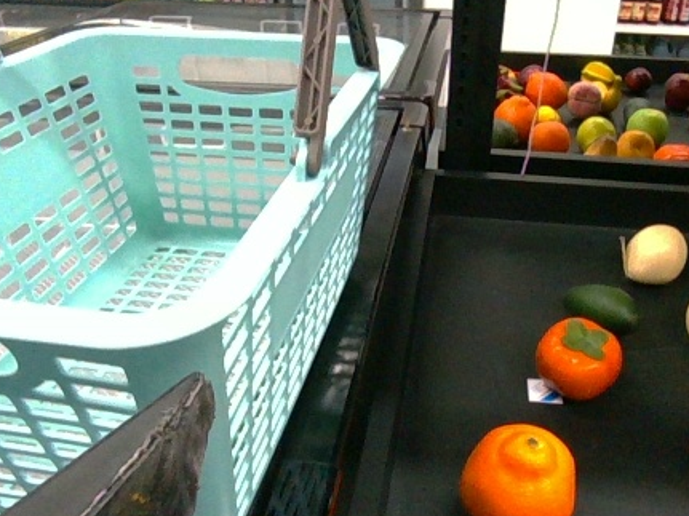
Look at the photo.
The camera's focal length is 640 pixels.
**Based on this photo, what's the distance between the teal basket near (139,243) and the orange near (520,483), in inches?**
15.0

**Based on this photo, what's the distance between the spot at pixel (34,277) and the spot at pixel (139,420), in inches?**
16.7

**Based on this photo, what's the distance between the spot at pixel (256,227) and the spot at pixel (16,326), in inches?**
3.6

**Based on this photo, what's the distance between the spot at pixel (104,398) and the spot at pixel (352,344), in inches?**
10.8

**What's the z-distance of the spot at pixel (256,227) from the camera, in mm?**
258

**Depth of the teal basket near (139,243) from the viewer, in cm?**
58.5

